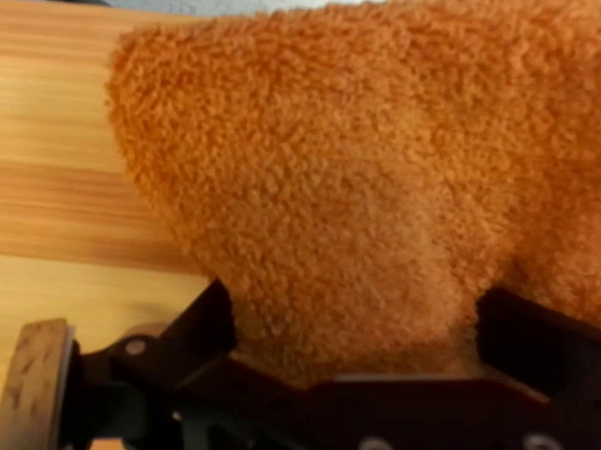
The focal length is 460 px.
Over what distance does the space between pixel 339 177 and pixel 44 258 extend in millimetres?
102

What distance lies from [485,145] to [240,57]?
0.069 m

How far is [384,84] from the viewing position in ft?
0.388

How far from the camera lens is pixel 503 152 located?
0.126 metres

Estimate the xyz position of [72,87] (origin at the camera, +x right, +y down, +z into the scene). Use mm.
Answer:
(-72, -43, 141)

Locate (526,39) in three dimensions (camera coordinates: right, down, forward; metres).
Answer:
(0.054, -0.045, 0.114)

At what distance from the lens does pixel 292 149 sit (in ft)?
0.396

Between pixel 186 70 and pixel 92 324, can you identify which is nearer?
pixel 186 70

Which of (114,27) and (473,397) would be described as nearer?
(473,397)

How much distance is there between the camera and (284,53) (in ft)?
0.382

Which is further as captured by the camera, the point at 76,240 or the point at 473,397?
the point at 76,240

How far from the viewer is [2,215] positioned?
14.7cm

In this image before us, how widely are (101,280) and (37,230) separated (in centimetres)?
2.7

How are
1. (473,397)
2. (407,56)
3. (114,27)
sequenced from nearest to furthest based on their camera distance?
1. (473,397)
2. (407,56)
3. (114,27)

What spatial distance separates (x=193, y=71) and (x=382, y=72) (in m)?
0.049

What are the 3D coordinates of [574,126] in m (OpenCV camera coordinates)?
(0.070, -0.025, 0.122)

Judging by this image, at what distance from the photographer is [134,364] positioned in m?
0.099

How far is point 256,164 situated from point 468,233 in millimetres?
63

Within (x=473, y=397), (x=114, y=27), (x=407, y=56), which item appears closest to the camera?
(x=473, y=397)

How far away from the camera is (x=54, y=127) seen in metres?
0.143

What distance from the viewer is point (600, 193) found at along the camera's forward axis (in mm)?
126

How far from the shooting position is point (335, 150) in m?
0.122
